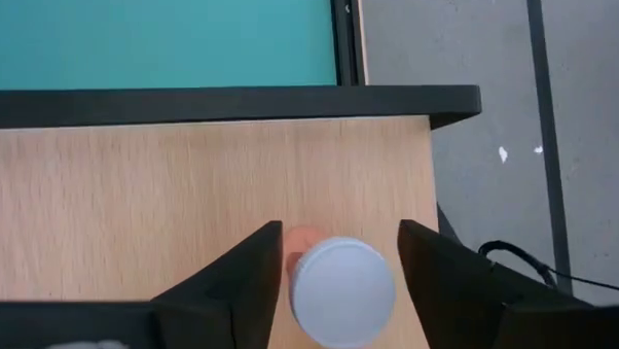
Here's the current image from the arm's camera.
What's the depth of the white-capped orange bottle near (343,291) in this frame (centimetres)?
Somewhere near 8.3 centimetres.
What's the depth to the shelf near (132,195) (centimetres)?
About 12.8 centimetres.
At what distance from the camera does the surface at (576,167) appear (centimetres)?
Maybe 141.0 centimetres.
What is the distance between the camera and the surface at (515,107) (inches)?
The surface at (515,107) sits about 53.8 inches away.
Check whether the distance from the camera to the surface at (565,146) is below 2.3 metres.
Yes
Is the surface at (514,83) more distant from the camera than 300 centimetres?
No
